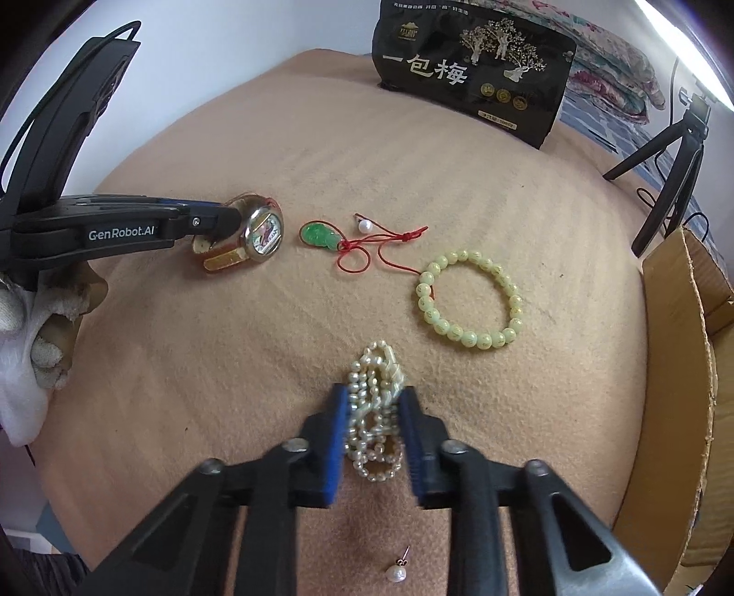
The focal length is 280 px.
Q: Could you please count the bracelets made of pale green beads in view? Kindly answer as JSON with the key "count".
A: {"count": 1}
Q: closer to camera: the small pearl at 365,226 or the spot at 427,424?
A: Between the small pearl at 365,226 and the spot at 427,424, the lens is nearest to the spot at 427,424.
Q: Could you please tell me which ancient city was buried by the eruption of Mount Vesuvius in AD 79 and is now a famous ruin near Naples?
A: That city was Pompeii.
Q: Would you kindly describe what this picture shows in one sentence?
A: Several pieces of jewellery lie on a tan surface between robotic grippers, with a black package at the back and an open cardboard box on the right.
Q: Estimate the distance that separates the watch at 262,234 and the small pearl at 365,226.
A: A string stretched from the watch at 262,234 to the small pearl at 365,226 would measure 2.4 inches.
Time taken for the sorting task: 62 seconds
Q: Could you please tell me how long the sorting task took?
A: The sorting task took 62 seconds.
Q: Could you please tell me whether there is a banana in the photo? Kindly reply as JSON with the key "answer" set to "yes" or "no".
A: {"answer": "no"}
